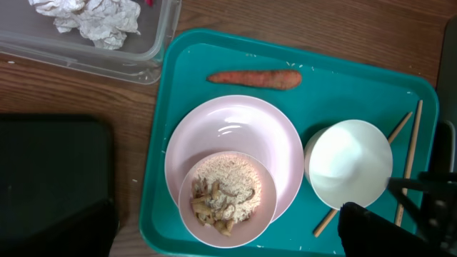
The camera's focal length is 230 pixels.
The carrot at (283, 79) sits 23.8 centimetres from the gripper's fingertips.
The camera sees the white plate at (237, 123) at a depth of 31.6 centimetres.
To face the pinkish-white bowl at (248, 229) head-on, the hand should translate 2.5 centimetres right and 17.8 centimetres down.
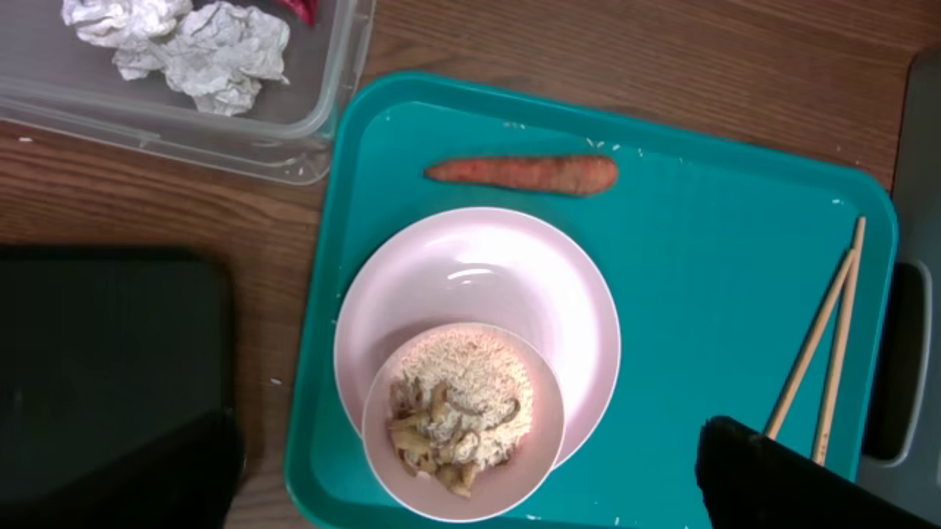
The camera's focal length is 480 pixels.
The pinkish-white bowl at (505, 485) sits 23.2 centimetres from the gripper's fingertips.
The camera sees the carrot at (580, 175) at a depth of 30.3 centimetres.
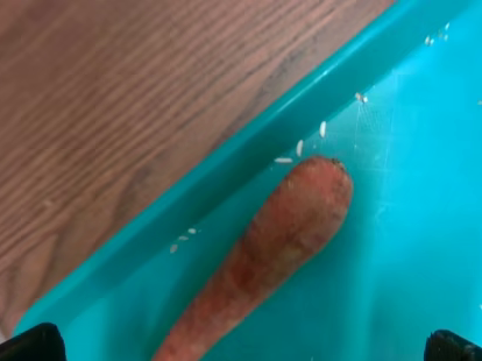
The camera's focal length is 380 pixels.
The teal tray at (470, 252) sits 10.1 centimetres from the gripper's fingertips.
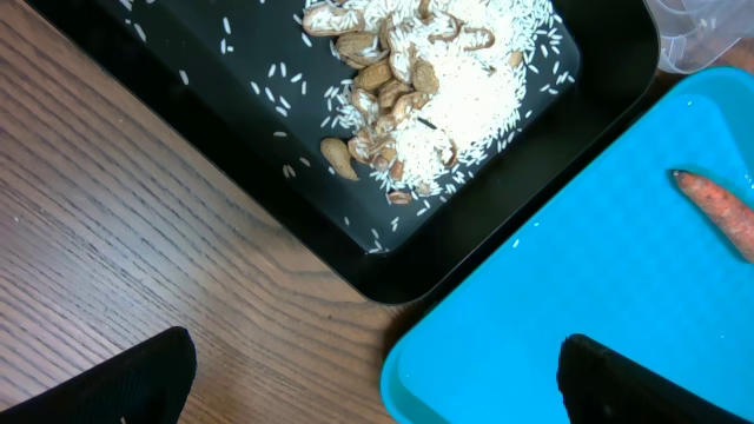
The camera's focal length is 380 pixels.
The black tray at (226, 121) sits 13.9 centimetres from the gripper's fingertips.
